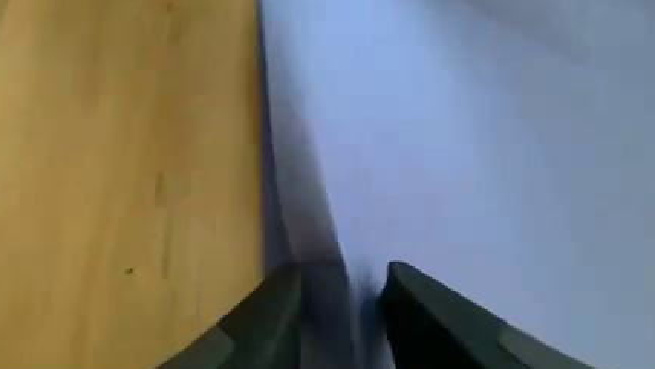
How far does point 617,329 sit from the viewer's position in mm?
154

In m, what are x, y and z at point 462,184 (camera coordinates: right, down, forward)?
(0.043, 0.000, 0.161)

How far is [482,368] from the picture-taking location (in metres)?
0.063

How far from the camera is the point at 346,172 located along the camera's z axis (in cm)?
14.9

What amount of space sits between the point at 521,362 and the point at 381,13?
0.487 ft

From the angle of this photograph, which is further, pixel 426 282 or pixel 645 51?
pixel 645 51

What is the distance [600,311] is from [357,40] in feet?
0.387

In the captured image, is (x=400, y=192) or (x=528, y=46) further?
(x=528, y=46)

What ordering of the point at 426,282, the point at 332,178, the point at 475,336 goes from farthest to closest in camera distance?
the point at 332,178, the point at 426,282, the point at 475,336

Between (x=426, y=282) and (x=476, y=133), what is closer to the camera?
(x=426, y=282)

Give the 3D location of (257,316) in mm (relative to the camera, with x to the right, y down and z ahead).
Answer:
(-11, 20, 75)

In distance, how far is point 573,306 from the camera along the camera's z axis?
0.154m

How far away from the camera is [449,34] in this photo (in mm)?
193

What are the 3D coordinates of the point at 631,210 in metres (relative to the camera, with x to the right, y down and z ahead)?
(0.105, 0.009, 0.175)

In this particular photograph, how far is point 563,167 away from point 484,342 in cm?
12.5

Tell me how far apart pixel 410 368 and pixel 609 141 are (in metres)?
0.139

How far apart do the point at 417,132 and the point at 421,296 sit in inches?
3.44

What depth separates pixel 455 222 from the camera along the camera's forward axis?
154mm

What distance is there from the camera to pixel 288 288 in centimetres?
8.7

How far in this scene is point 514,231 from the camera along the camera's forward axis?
0.525 ft

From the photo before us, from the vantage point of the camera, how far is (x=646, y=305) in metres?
0.160

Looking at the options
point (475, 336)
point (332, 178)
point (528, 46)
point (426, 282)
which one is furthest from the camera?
point (528, 46)
